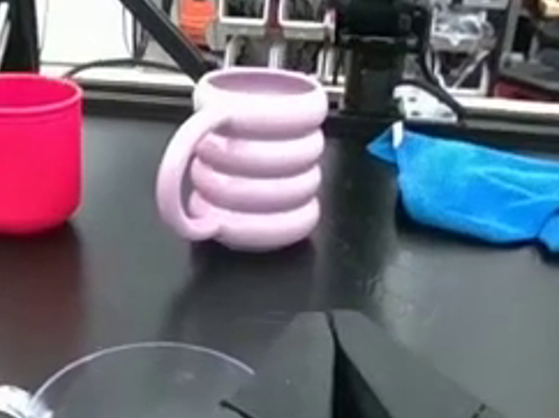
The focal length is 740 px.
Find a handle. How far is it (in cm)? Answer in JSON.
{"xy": [195, 229], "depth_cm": 45.7}
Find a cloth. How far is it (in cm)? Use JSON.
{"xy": [488, 195], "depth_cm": 55.5}
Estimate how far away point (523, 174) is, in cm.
59.4
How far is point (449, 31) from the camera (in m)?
2.222
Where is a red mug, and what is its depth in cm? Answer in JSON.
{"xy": [10, 116], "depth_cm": 45.5}
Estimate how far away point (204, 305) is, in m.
0.429
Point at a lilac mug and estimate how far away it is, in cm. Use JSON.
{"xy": [246, 144], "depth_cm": 45.7}
